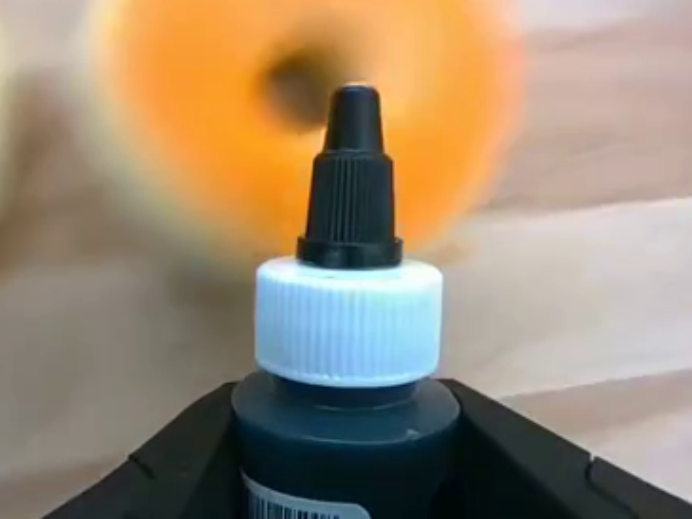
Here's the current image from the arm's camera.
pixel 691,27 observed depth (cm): 16.1
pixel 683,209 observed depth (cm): 16.1
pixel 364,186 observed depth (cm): 8.3
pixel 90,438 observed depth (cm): 12.9
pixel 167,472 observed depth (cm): 6.7
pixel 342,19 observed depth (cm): 11.6
